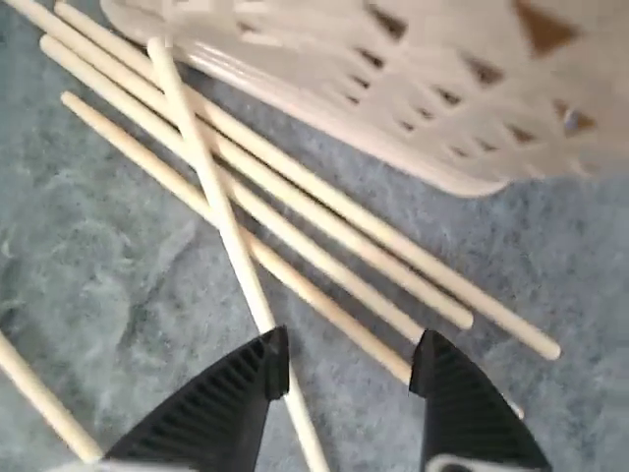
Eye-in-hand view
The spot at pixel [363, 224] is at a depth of 0.137 m.
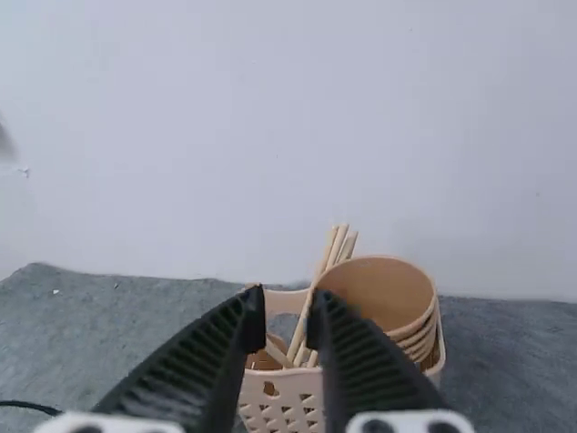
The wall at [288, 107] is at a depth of 0.440 m.
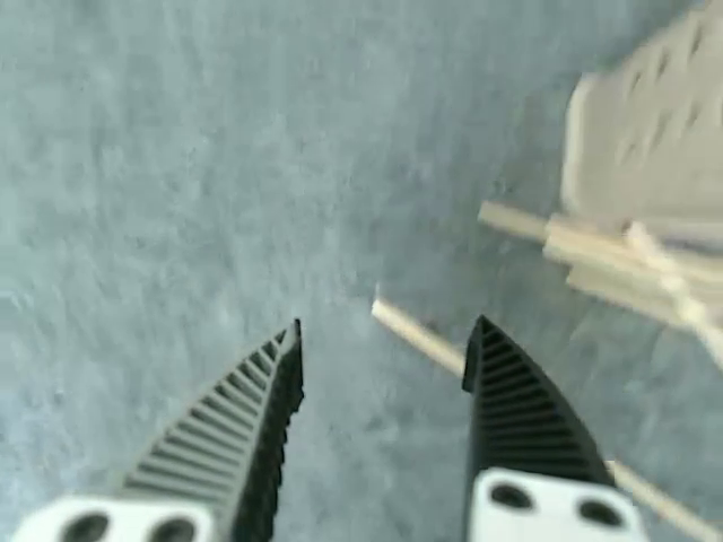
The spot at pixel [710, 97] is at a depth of 0.154 m.
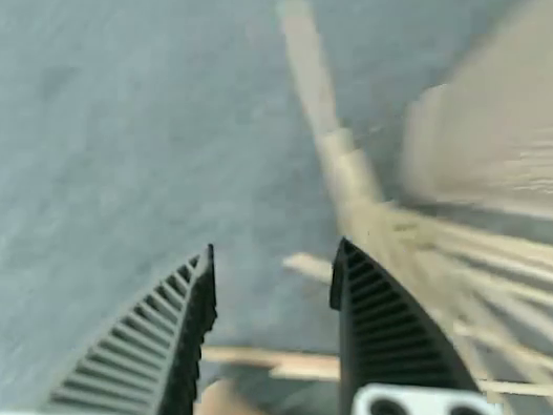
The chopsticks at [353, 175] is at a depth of 0.256 m.
